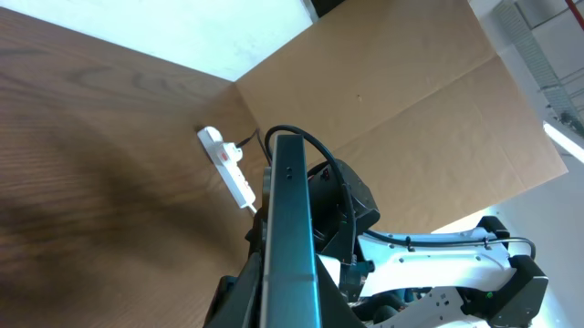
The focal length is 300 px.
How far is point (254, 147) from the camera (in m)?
1.000
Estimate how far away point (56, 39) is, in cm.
46.5
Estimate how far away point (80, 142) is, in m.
0.409
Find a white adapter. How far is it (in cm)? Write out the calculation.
Position in the image: (225, 154)
Endpoints: (209, 126), (253, 200)
Span in the image = √((253 - 209)² + (200 - 126)²) = 86 px
True span ≈ 20.5 cm
Distance = focal length × true span / span in the image = 300 × 20.5 / 86 = 71.5 cm
